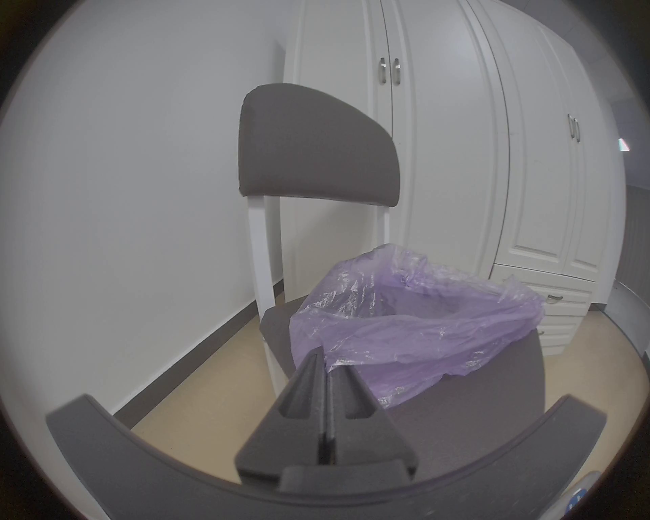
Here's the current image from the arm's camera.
Which is the closer of the two, the spot at pixel column 234, row 297 or the spot at pixel column 290, row 312?
spot at pixel column 290, row 312
In this picture, how far from the camera is the spot at pixel column 227, row 261 (inches)? Digits only.
27.0
Could you estimate how far the spot at pixel column 357, row 111 is from the camera (inches)? Digits only.
11.4
Which of the spot at pixel column 380, row 143 or the spot at pixel column 181, row 250 is the shorter distance from the camera?
spot at pixel column 380, row 143
How far would I have to move to get from the spot at pixel column 227, row 261 to the spot at pixel column 181, row 250 in a straight line (inches)? Digits only.
8.4
